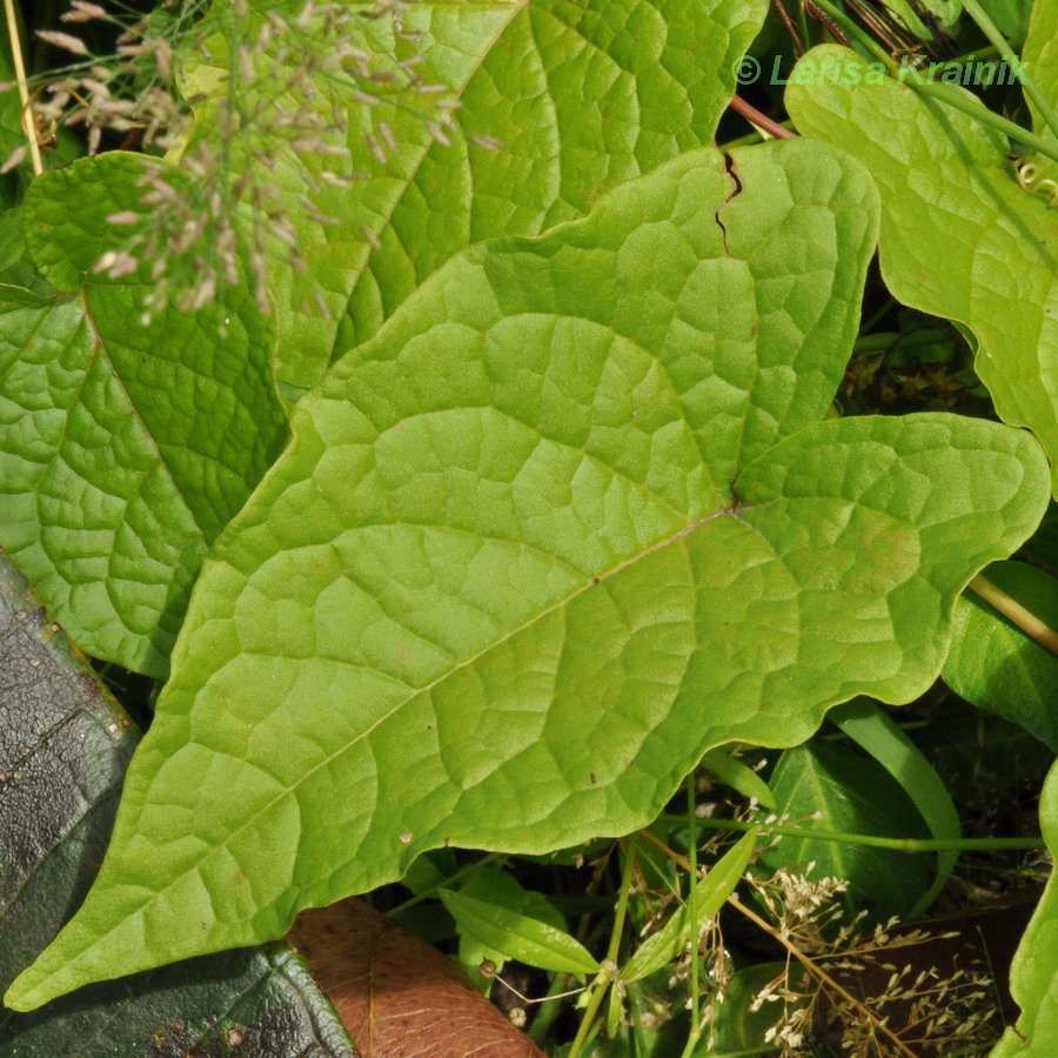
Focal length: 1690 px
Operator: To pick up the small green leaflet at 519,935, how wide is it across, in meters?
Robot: about 0.006m
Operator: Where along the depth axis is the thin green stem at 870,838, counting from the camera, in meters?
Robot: about 0.226m
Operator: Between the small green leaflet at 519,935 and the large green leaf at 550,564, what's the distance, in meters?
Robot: about 0.050m
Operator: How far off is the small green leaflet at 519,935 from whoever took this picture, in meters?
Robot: about 0.218m
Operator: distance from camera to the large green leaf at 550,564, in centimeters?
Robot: about 20.5cm
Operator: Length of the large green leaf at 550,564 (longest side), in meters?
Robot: about 0.136m
